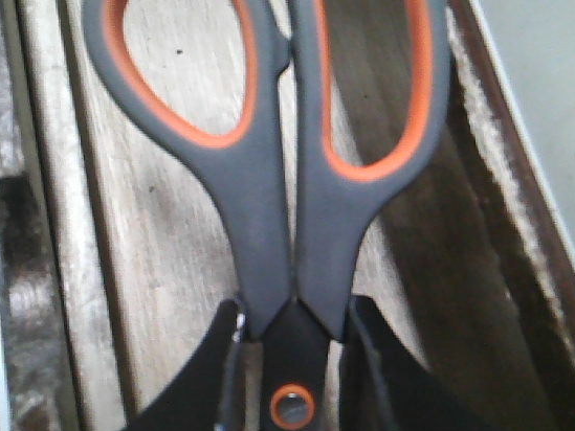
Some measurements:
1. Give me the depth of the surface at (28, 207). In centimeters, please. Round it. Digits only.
11
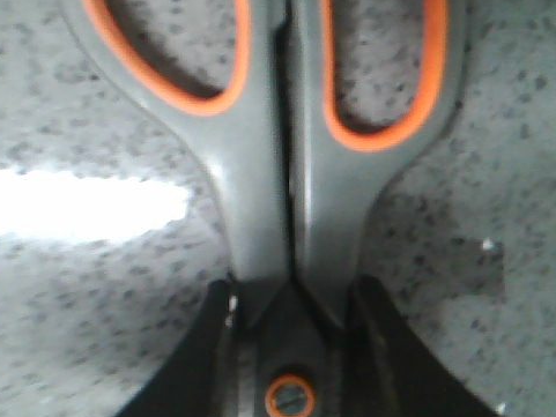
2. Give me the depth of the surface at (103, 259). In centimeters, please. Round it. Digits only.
13
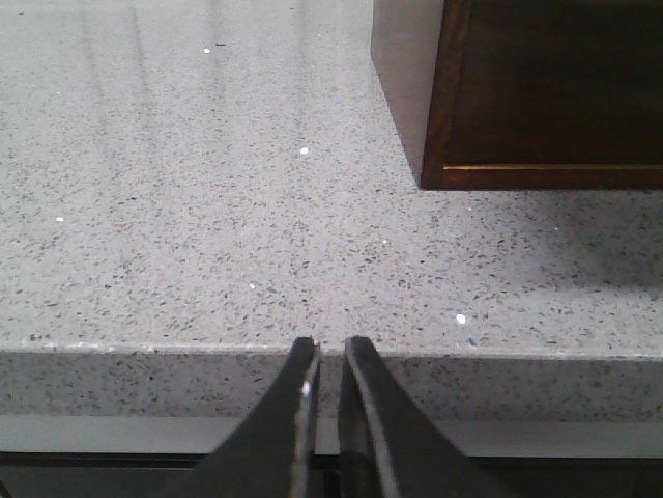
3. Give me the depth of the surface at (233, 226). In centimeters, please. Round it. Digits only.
25
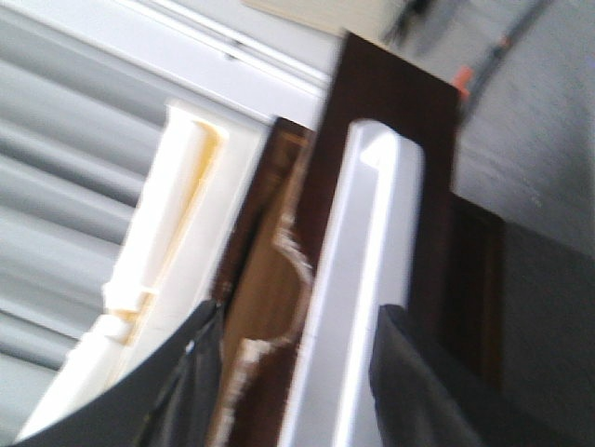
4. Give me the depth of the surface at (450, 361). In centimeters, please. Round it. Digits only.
9
